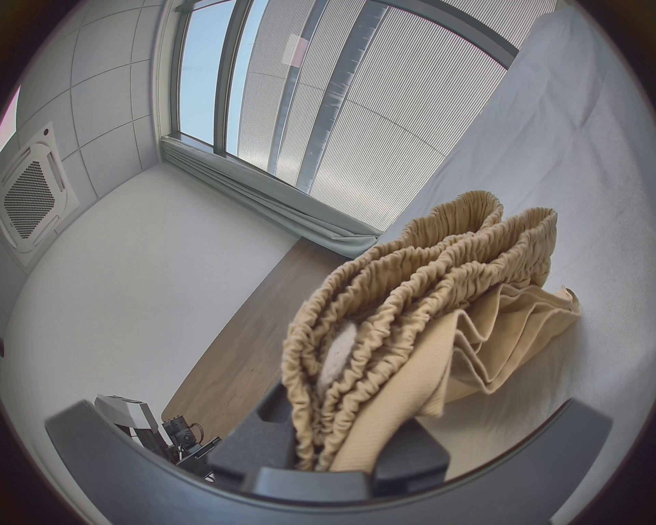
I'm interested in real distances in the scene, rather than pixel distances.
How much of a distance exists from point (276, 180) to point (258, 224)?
39.9cm

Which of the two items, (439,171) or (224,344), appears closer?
(439,171)

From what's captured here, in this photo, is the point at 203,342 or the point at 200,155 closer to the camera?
the point at 203,342

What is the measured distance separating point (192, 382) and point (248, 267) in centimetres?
75.8

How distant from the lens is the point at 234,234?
125.0cm

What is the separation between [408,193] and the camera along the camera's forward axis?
0.970 metres

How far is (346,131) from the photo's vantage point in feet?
2.924

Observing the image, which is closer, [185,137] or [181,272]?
[181,272]

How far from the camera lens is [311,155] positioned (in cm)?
107.0

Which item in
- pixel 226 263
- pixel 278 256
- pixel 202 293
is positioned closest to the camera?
pixel 202 293

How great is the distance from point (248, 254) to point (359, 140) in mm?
1033

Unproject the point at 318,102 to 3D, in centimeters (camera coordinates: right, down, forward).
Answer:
(-5.1, -96.5, 83.3)

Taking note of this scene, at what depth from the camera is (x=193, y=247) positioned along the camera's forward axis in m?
1.083

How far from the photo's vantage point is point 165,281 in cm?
88.5

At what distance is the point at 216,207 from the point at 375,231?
1.340 m

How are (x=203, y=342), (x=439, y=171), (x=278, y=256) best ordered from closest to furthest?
1. (x=439, y=171)
2. (x=203, y=342)
3. (x=278, y=256)

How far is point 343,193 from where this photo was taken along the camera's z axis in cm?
113.7

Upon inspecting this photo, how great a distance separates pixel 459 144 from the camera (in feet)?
1.835

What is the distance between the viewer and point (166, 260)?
0.957 meters

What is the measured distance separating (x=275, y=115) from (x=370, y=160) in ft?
2.407

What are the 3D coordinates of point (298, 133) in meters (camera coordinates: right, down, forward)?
(-0.191, -0.862, 1.008)

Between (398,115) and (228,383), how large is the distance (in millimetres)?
1610

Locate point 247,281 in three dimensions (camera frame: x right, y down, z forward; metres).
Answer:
(-0.508, 0.116, 1.071)
